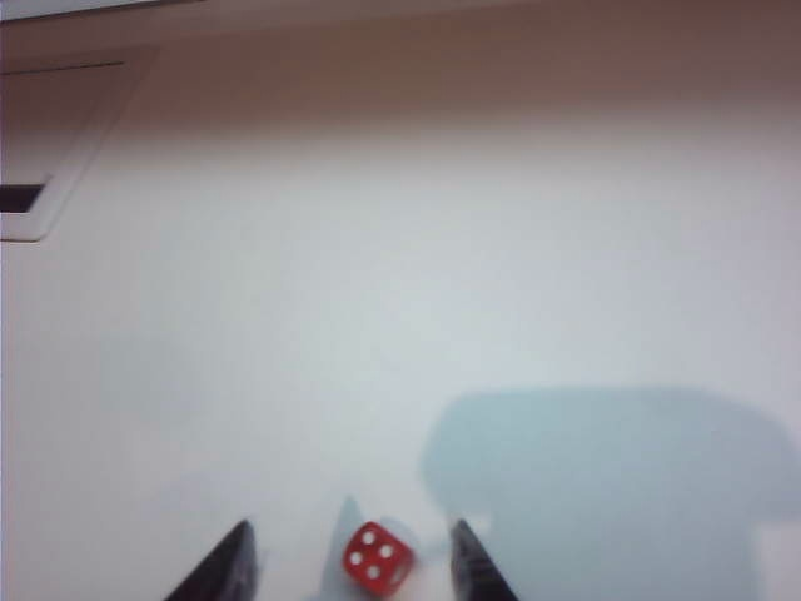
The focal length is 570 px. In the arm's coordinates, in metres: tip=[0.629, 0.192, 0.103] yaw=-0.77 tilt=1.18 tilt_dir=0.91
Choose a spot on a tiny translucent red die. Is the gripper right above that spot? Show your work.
Tiny translucent red die: pixel (376, 559)
Spot straight below the gripper: (411, 565)
Offset right in the picture ≈ -0.008 m
Offset up in the picture ≈ 0.001 m
Picture right, in the arm's axes = (cos(yaw), sin(yaw)) = (cos(-0.77), sin(-0.77)) = (0.718, -0.696)
Picture up, in the arm's axes = (-sin(yaw), cos(yaw)) = (0.696, 0.718)
Move = offset right × picture right + offset up × picture up = -0.008 × (0.718, -0.696) + 0.001 × (0.696, 0.718) = (-0.005, 0.006) m
New position = tip + move = (0.629, 0.192) + (-0.005, 0.006) = (0.624, 0.198) m
Distance to move = √((-0.005)² + 0.006²) = 0.008 m
Lined up (within 0.02 m)? 0.008 < 0.02, so yes
